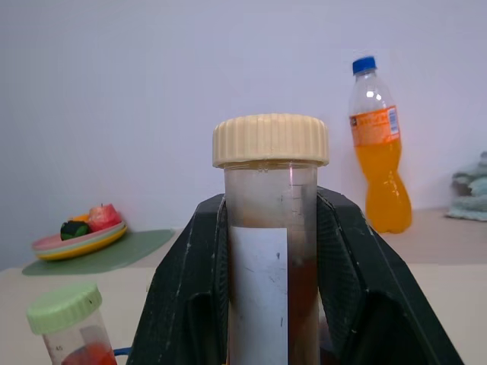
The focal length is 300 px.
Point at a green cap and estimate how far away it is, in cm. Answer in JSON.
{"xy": [58, 309], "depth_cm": 14.7}
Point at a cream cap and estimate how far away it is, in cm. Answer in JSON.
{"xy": [262, 136], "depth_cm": 7.5}
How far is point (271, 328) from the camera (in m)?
0.077
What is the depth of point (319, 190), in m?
0.092
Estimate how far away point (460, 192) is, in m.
0.454
